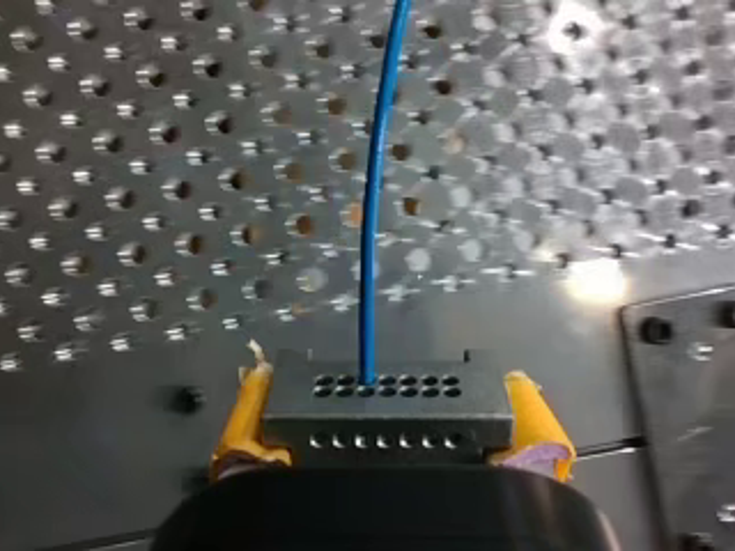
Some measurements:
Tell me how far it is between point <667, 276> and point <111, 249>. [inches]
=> roughly 7.9 inches
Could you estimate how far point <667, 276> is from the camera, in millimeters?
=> roughly 252 millimeters
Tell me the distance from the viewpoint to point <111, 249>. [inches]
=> roughly 9.8 inches
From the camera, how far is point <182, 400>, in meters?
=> roughly 0.249 meters
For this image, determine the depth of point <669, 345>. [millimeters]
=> roughly 247 millimeters
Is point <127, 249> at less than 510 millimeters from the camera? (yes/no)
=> yes
